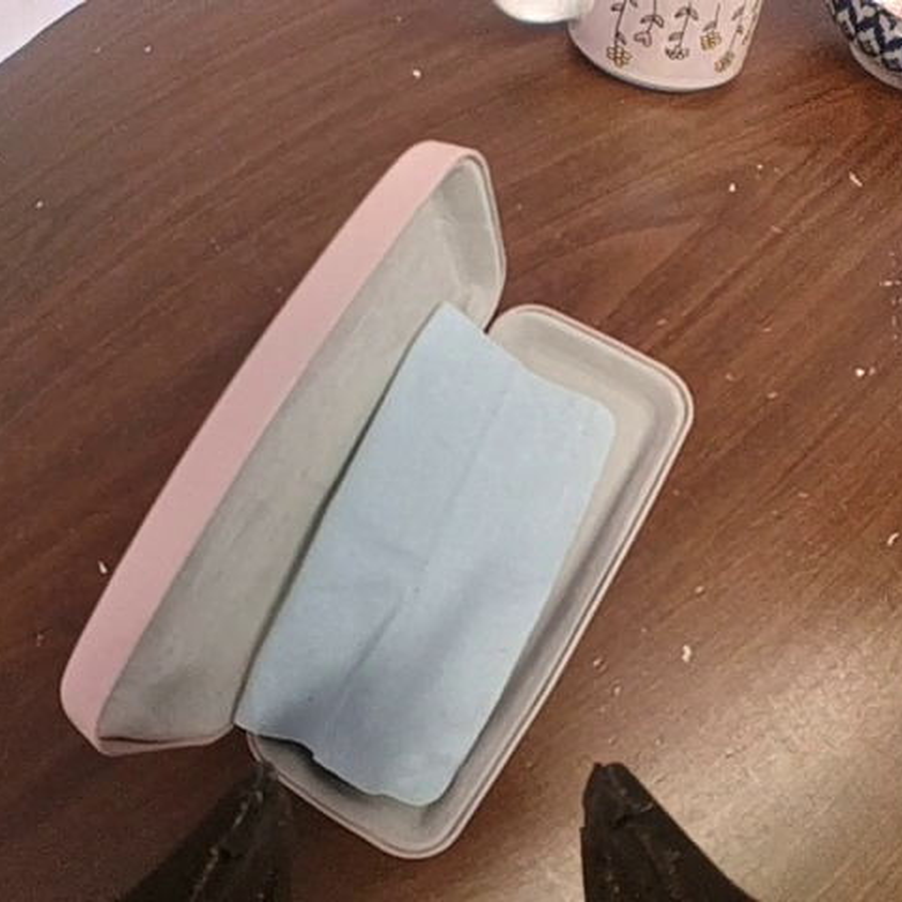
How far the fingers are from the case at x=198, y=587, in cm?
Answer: 6.4 cm
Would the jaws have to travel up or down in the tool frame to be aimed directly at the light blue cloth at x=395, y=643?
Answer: Down
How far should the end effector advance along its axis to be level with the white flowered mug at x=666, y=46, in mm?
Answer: 201 mm
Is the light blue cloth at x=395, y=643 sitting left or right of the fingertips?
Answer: Left
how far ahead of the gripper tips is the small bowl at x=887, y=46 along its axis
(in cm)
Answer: 20.3 cm
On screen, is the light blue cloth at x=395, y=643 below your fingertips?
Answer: No
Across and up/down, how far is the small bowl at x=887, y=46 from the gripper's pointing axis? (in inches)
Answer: Right: 8.4 in / up: 7.4 in
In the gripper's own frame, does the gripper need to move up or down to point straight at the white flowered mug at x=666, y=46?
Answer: Up
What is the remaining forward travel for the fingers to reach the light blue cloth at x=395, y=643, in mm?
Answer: 73 mm
